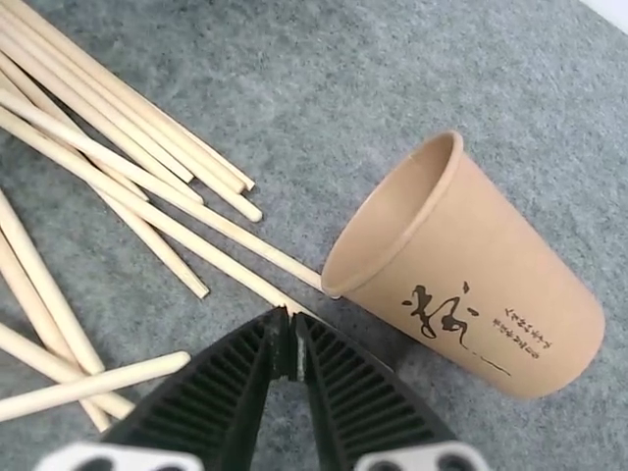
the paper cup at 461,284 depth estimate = 12 centimeters
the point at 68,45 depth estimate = 15 centimeters
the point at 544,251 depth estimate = 14 centimeters
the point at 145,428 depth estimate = 8 centimeters
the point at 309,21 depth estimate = 19 centimeters
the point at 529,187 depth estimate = 20 centimeters
